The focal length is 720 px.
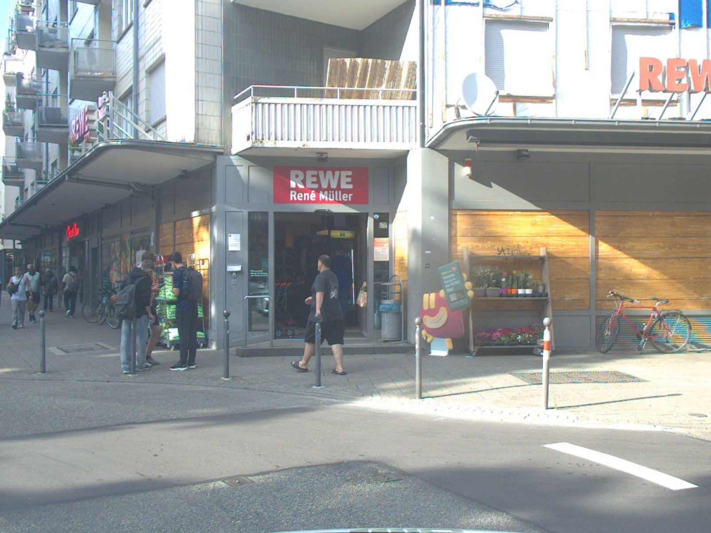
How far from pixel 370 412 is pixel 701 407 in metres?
3.65

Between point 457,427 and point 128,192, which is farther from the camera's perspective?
point 128,192

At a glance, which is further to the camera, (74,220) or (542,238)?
(74,220)

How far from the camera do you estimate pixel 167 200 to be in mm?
16338

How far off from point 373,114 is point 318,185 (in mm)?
1714

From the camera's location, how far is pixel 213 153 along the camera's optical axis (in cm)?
1346

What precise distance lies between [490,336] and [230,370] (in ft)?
14.9

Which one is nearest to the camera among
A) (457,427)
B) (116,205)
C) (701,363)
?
(457,427)

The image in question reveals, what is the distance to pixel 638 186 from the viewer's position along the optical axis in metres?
13.1

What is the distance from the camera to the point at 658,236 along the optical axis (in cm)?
1314

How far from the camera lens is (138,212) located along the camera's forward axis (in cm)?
1879

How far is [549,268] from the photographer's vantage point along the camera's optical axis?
12579mm

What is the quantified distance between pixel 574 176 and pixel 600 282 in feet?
6.29

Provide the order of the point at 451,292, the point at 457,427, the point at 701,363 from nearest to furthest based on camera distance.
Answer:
the point at 457,427
the point at 701,363
the point at 451,292

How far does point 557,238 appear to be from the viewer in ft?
42.5

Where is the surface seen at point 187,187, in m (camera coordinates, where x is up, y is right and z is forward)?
(1.57, -3.51, 15.10)

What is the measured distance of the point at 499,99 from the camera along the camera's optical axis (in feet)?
41.6

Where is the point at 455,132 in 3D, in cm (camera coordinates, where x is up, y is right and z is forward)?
(202, 158, 1128)

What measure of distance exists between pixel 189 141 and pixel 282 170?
1.81 metres

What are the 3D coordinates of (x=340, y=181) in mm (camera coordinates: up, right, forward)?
(1532, -293, 13650)

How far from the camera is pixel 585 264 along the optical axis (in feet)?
42.6

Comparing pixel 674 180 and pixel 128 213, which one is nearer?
pixel 674 180

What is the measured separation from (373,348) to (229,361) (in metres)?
2.50
